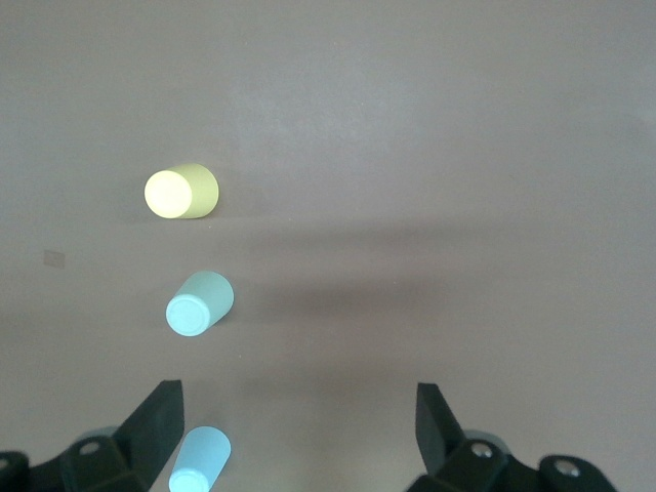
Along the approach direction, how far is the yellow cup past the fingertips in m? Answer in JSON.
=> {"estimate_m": 0.317}
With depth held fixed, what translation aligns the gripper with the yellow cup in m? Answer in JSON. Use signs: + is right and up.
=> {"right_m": -0.163, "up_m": 0.089}
